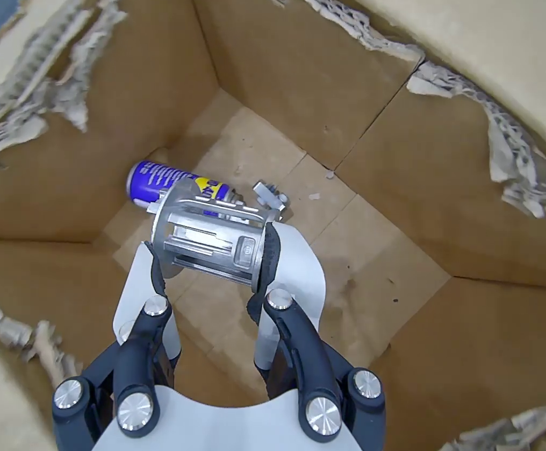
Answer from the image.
point (348, 296) depth value: 246 mm.
point (260, 412) depth from viewpoint: 66 mm.
lens-to-point (239, 328) distance: 245 mm.
direct distance point (239, 328)–point (260, 412): 189 mm.
estimated 3D distance, point (348, 296) to point (252, 397): 133 mm.
greater camera distance (point (252, 397), point (224, 264)): Point (252, 397).
